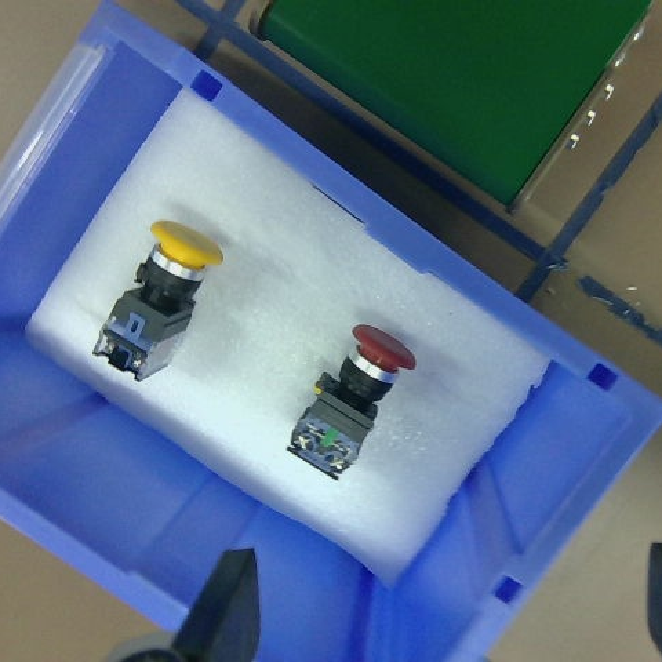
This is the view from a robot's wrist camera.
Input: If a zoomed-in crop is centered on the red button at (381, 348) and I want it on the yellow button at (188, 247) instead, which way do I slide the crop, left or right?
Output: left
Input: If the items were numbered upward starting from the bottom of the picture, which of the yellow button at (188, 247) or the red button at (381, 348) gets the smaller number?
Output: the red button
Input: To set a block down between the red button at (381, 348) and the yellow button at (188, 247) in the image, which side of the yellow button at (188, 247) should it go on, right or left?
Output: right
